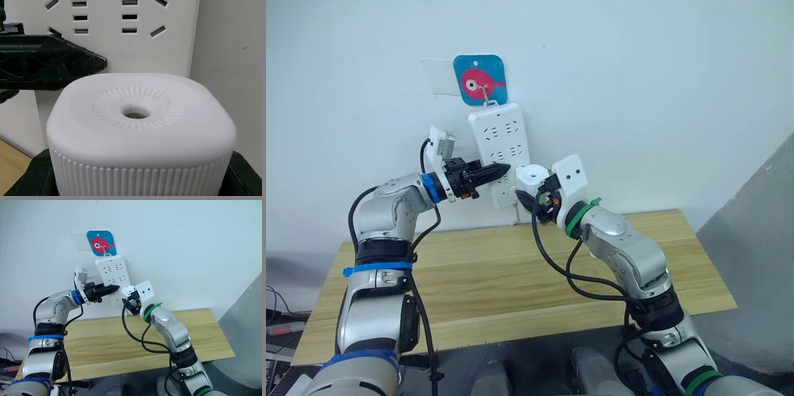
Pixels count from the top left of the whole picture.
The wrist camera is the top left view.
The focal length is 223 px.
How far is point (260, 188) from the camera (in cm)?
6.3
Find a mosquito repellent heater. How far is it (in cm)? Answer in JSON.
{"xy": [139, 160], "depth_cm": 5.6}
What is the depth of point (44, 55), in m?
0.110
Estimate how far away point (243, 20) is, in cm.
11.9
